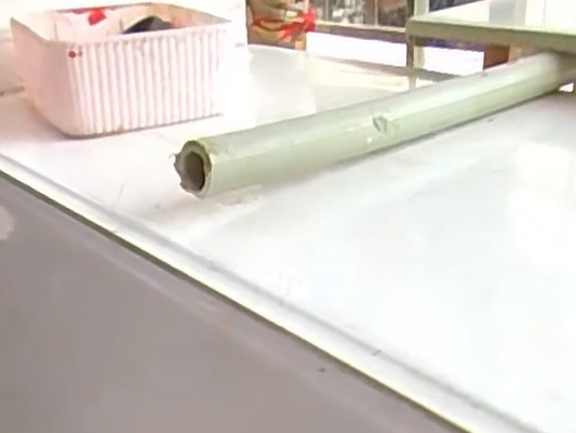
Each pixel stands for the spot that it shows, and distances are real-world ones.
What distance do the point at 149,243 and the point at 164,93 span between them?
12.8cm

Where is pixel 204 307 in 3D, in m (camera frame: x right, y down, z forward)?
(-0.025, 0.027, 0.229)

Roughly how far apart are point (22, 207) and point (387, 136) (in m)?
0.160

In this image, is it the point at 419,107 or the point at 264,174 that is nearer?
the point at 264,174

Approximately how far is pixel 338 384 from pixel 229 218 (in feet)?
0.328

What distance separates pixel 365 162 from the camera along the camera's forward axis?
0.992 feet

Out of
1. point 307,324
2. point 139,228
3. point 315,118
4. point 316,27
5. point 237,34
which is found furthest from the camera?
point 316,27

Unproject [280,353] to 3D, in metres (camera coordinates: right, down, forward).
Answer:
(-0.002, 0.036, 0.203)

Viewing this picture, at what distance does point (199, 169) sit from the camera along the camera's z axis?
0.843 ft

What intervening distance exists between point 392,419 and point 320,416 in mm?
33

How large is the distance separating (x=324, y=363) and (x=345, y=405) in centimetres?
1.2

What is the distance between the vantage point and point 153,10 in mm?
447

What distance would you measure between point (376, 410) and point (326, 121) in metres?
0.138

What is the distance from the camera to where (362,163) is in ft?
0.988

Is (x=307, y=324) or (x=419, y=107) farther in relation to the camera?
(x=419, y=107)

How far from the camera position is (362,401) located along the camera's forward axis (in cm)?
18.3

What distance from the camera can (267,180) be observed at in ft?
0.901

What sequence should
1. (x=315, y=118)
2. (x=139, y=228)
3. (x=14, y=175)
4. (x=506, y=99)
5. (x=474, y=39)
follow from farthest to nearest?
(x=474, y=39), (x=506, y=99), (x=14, y=175), (x=315, y=118), (x=139, y=228)

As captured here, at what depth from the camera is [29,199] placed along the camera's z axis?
0.320 m

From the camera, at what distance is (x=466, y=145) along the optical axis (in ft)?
1.098

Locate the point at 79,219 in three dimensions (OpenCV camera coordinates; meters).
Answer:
(-0.077, 0.001, 0.282)

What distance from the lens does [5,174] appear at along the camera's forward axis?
32.9cm

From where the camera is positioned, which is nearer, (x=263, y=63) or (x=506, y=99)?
(x=506, y=99)
